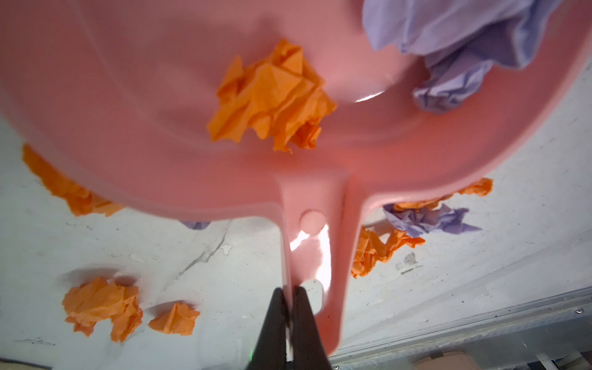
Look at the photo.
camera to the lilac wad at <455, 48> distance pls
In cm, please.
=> Somewhere near 6.2 centimeters.
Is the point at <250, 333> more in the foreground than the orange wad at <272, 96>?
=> No
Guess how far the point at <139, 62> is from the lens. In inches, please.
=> The depth is 2.6 inches.
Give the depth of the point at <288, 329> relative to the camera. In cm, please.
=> The camera is 7.7 centimeters from the point at <288, 329>.
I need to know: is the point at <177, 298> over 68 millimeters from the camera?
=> Yes
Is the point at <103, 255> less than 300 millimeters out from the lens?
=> Yes
